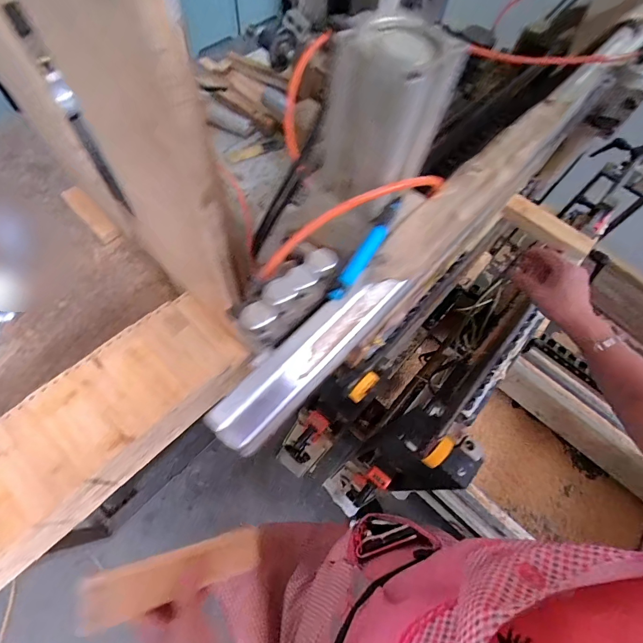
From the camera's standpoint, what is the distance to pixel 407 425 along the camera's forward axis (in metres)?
0.839

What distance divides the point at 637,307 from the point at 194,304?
70.40 inches

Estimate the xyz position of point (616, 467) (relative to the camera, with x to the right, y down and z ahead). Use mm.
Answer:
(1094, 541, 1325)

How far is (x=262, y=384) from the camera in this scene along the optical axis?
252 mm

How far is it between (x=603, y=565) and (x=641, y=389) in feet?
4.372

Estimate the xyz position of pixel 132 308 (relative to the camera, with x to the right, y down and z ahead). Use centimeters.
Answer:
(-44.3, -3.1, 83.5)

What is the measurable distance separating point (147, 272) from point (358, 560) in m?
0.753

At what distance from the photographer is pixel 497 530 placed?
3.343 ft

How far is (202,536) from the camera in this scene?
4.329 ft

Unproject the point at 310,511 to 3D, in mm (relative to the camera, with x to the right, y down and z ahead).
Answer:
(-42, 699, 1310)

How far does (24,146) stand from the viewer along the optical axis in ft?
3.222

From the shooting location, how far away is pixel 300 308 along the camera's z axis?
0.884 ft

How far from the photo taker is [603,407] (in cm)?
122.2

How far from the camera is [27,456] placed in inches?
22.06

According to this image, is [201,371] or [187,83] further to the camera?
[201,371]

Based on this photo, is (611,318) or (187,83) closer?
(187,83)

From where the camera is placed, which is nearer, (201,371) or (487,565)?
(487,565)

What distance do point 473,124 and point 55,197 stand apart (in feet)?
3.272

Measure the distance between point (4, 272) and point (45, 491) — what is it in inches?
22.54

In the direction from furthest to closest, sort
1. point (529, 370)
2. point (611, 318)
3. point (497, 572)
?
1. point (611, 318)
2. point (529, 370)
3. point (497, 572)

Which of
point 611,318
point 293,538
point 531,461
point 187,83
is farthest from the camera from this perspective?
point 611,318

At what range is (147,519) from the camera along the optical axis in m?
1.200

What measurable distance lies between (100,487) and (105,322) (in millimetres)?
367
